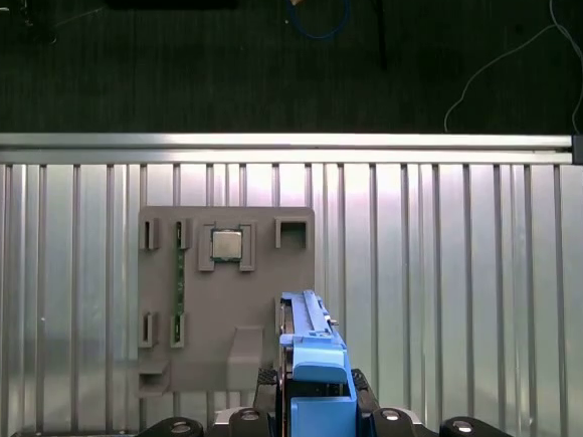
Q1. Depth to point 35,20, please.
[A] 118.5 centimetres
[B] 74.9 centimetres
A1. [A]

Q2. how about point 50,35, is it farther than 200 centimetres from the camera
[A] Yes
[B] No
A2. [B]

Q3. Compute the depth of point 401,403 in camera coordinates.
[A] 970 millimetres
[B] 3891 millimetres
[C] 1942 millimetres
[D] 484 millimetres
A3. [D]

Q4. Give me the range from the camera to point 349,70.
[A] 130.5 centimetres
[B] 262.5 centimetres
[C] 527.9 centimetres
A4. [A]

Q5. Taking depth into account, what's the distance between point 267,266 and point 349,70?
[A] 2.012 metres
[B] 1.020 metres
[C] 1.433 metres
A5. [B]

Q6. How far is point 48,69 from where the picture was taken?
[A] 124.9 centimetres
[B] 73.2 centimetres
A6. [A]

